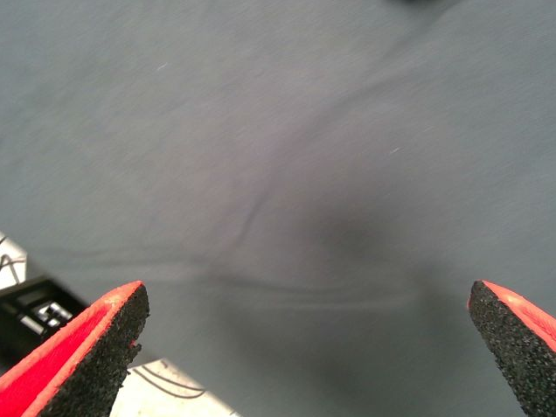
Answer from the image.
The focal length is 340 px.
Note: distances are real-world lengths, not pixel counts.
Calculate the distance from the spot at (523, 157) to the spot at (142, 38). approximately 172 millimeters
Tell me how far into the scene the spot at (178, 66) sits, measured from the camera. approximately 149 millimeters
Which of the spot at (383, 337) and the spot at (235, 38) is the camera farther from? the spot at (383, 337)
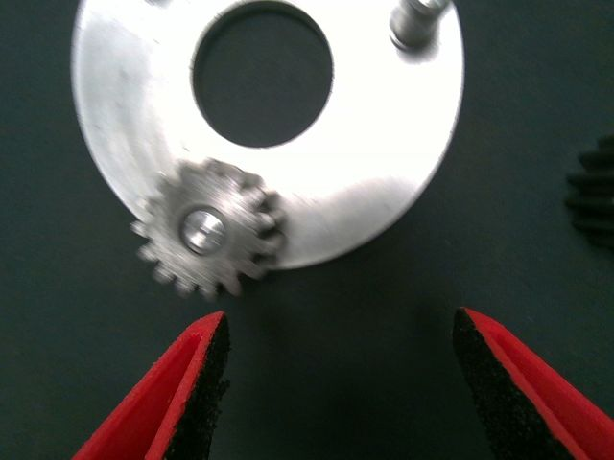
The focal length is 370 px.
Calculate the distance from the spot at (212, 393) to the spot at (354, 302). approximately 74 millimeters
Tell me how far into the scene the spot at (526, 288) sits, measured from the camera. approximately 137 millimeters
Which of the spot at (212, 393) and the spot at (194, 62) is the camera farther from? the spot at (194, 62)
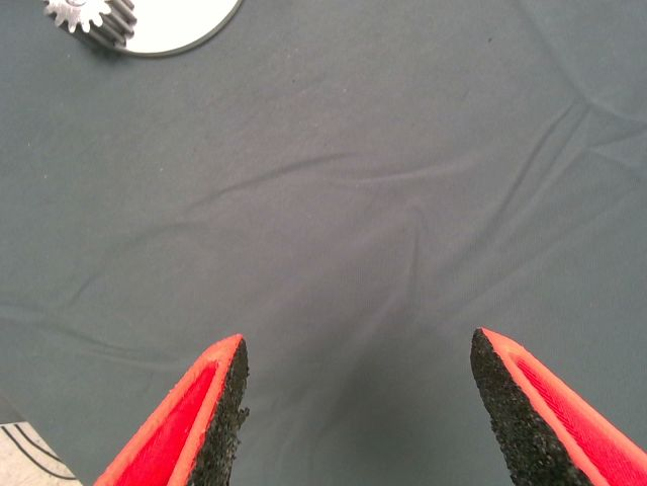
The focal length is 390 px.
Calculate the distance from the spot at (137, 141) to the spot at (163, 158). approximately 20 millimeters
Tell me how far into the scene the spot at (162, 36) sits, measured from the camera. approximately 239 millimeters
